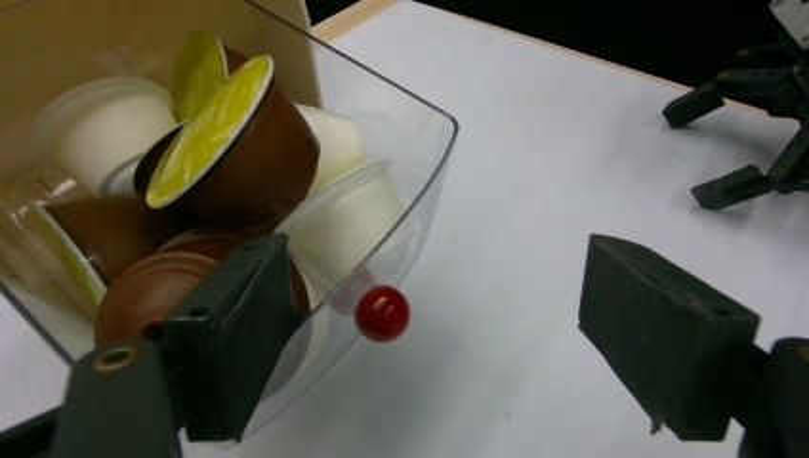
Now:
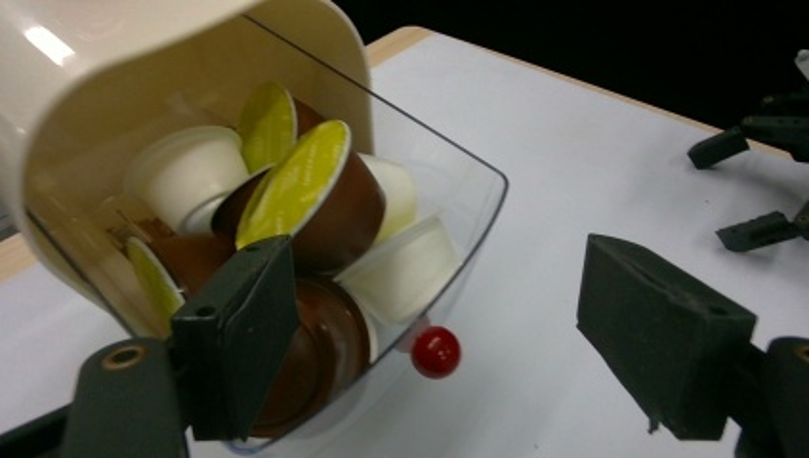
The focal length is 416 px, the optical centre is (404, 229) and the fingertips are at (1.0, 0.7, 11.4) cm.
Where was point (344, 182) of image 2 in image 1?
[262, 122]
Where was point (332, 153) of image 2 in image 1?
[251, 88]
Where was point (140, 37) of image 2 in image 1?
out of view
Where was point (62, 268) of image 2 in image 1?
out of view
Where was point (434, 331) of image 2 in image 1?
[379, 290]
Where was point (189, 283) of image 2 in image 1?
[100, 250]
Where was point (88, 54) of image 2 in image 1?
out of view
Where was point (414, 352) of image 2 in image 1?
[359, 314]
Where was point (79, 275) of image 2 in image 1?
out of view
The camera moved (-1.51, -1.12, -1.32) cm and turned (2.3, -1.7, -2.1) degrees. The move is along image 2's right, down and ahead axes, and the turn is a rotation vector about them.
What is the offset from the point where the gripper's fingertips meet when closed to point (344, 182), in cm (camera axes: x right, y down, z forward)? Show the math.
In image 1: (262, 122)
Lens distortion: small
Without the rotation = (262, 122) rotated by (-2.3, 1.7, 2.1) degrees = (281, 136)
Disparity in x = 281 − 344 = -63 px
Pixels from centre = 281 − 404 = -123 px
Depth = (focal length × move right − pixels from centre × move ahead) ÷ disparity = (416 × (-1.51) − (-123) × (-1.32)) ÷ (-63) = (-628.16 − 162.36) ÷ (-63) = -790.52 ÷ (-63) = 12.5 cm
Right of the camera = (x − centre x) × depth ÷ focal length = (344 − 404) × 12.5 ÷ 416 = -1.8 cm
Down from the camera = (y − centre y) × depth ÷ focal length = (182 − 229) × 12.5 ÷ 416 = -1.4 cm
From the fingertips = (right, down, depth) − fingertips = (-1.8, -1.4, 12.5) − (1.0, 0.7, 11.4) = (-2.8, -2.1, 1.1) cm
Between the fingers? no
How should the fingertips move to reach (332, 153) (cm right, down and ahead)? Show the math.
In image 1: (251, 88)
Lens distortion: small
Without the rotation = (251, 88) rotated by (-2.3, 1.7, 2.1) degrees = (272, 103)
Disparity in x = 272 − 332 = -60 px
Pixels from centre = 272 − 404 = -132 px
Depth = (focal length × move right − pixels from centre × move ahead) ÷ disparity = (416 × (-1.51) − (-132) × (-1.32)) ÷ (-60) = (-628.16 − 174.24) ÷ (-60) = -802.4 ÷ (-60) = 13.4 cm
Right of the camera = (x − centre x) × depth ÷ focal length = (332 − 404) × 13.4 ÷ 416 = -2.3 cm
Down from the camera = (y − centre y) × depth ÷ focal length = (153 − 229) × 13.4 ÷ 416 = -2.4 cm
From the fingertips = (right, down, depth) − fingertips = (-2.3, -2.4, 13.4) − (1.0, 0.7, 11.4) = (-3.3, -3.1, 2.0) cm
Between the fingers? no
